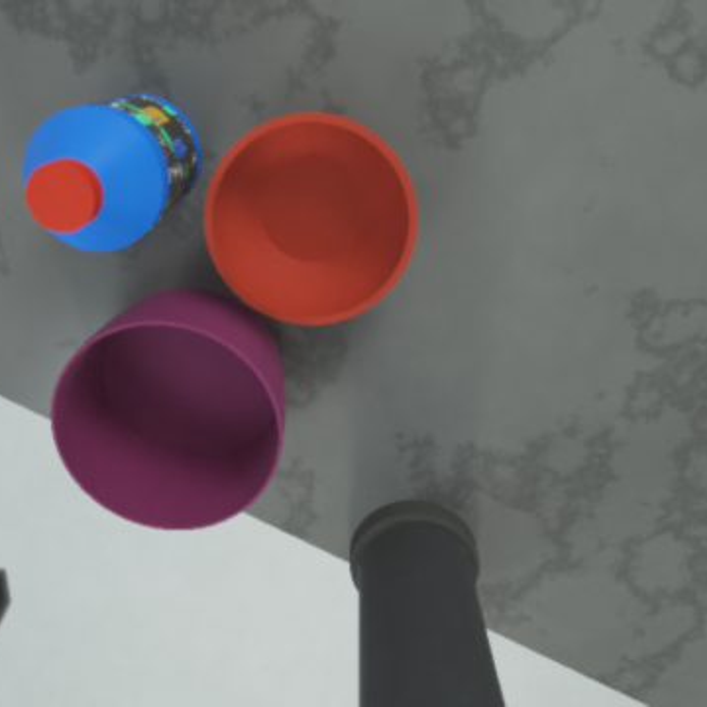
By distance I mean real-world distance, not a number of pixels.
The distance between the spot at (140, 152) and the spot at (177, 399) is 0.200 m.
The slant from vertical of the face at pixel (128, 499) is 2°.
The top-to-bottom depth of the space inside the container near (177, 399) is 0.076 m.
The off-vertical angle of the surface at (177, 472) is 6°.
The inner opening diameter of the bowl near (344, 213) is 0.108 m.
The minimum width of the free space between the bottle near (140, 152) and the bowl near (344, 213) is 0.013 m.
